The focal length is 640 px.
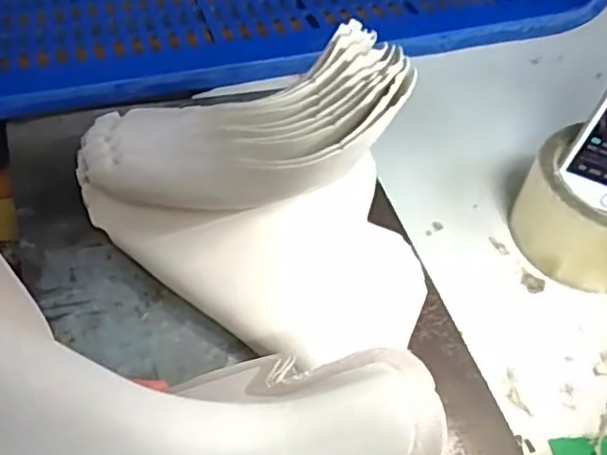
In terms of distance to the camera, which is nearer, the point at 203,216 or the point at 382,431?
the point at 382,431

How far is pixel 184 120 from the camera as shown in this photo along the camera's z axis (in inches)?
13.89

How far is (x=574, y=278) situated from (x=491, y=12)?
285 millimetres

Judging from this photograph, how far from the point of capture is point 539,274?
0.437 metres

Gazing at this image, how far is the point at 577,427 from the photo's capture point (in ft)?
1.219

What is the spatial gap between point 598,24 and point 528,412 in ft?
1.283

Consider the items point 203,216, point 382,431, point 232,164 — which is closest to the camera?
point 382,431

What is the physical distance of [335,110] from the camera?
293mm

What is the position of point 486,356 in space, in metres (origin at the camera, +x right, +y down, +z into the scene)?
(0.111, 0.081, 0.395)

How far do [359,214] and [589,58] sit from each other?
0.296 meters

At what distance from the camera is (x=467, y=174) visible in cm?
50.0

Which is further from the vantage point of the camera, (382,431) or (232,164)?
(232,164)

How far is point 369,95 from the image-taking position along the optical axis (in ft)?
0.955

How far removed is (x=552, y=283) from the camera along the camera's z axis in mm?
435

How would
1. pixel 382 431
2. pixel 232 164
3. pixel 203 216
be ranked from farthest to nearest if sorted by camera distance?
pixel 203 216, pixel 232 164, pixel 382 431

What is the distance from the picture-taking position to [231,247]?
380mm

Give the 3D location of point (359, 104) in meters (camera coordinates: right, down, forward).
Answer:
(0.024, -0.054, 0.289)

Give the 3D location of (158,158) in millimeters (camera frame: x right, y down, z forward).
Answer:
(-79, -36, 343)

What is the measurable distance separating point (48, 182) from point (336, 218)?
0.679 ft

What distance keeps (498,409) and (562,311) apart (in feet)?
0.294

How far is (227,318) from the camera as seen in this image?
1.227ft

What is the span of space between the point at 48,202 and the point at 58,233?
2.8cm
